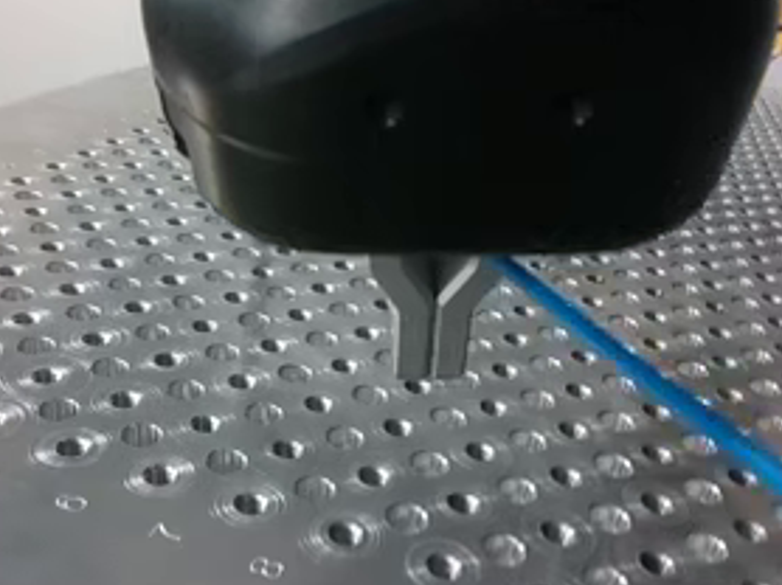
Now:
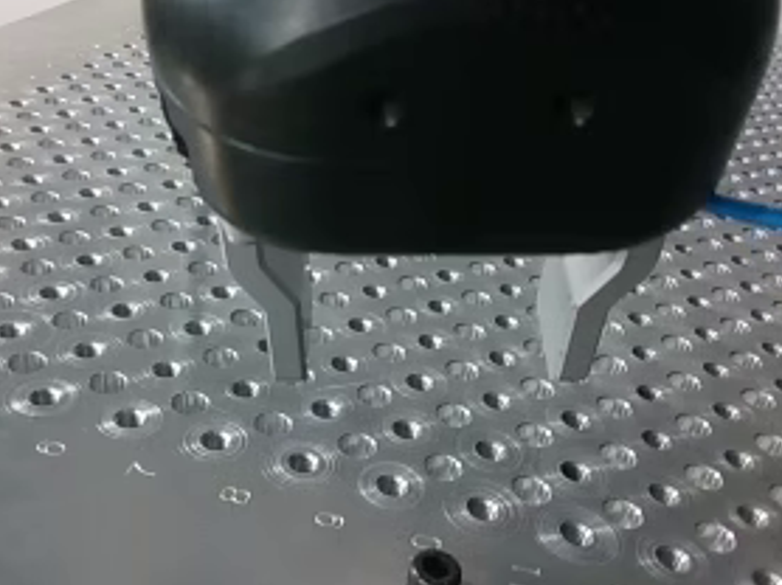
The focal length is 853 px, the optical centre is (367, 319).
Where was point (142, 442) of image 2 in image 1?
[170, 502]
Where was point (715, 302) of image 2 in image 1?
out of view
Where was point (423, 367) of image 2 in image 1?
[485, 435]
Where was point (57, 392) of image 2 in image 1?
[86, 442]
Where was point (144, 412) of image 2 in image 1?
[176, 468]
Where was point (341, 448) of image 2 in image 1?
[389, 521]
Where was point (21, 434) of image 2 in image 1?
[41, 486]
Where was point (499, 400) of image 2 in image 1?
[569, 477]
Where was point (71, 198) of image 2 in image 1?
[127, 245]
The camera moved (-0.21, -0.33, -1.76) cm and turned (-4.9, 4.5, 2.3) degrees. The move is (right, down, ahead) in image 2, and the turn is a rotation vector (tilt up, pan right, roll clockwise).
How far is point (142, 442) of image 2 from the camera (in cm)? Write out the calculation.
Same point in image 1: (170, 502)
Lens distortion: small
With the camera's turn undone = (170, 502) rotated by (4.9, -4.5, -2.3) degrees = (108, 439)
Disparity in x = 108 - 142 = -34 px
Pixels from centre = 108 - 367 = -259 px
Depth = (focal length * move right - pixels from centre * move ahead) / disparity = (853 * (-0.21) - (-259) * (-1.76)) / (-34) = (-179.13 - 455.84) / (-34) = -634.97 / (-34) = 18.7 cm
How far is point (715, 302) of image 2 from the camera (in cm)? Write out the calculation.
Same point in image 1: out of view, so can't triangulate
Estimated depth: about 27.9 cm
